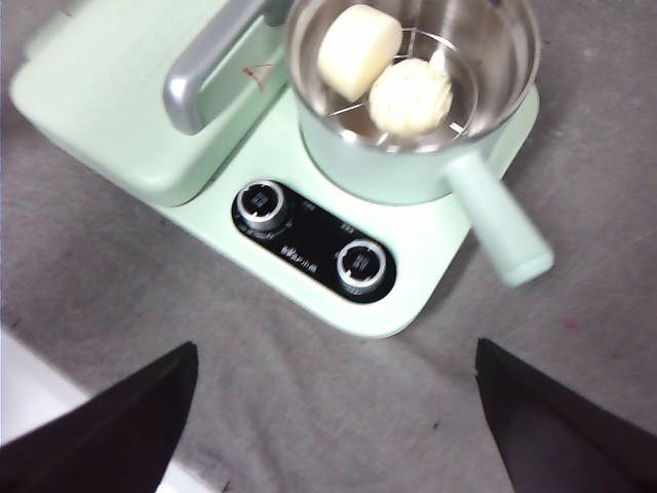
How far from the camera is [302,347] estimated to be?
1.207 feet

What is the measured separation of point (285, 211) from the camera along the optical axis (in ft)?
1.09

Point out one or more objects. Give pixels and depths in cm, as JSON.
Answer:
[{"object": "smooth cream bun", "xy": [358, 50], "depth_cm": 29.9}, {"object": "grey tabletop", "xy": [308, 411], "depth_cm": 35.2}, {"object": "ridged white bun", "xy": [411, 98], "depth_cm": 29.4}]

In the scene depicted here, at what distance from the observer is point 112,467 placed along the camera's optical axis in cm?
8.4

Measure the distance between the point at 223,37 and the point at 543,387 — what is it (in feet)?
0.96

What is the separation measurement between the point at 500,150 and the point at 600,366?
0.18 metres

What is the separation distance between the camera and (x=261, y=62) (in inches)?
13.63

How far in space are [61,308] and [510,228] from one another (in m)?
0.35

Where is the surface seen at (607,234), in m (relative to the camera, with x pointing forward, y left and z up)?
(0.387, -0.225, 0.009)

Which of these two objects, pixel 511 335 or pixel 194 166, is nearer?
pixel 194 166

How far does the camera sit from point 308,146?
34.2 centimetres

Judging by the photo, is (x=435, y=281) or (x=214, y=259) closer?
(x=435, y=281)

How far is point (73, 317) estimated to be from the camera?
0.38 metres

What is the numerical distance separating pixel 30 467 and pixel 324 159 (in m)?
0.27

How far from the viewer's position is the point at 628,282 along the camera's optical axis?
14.71 inches

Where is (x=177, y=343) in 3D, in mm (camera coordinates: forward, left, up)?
(372, 128, -79)

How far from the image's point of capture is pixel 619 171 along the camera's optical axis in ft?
1.32

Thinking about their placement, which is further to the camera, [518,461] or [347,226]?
[347,226]
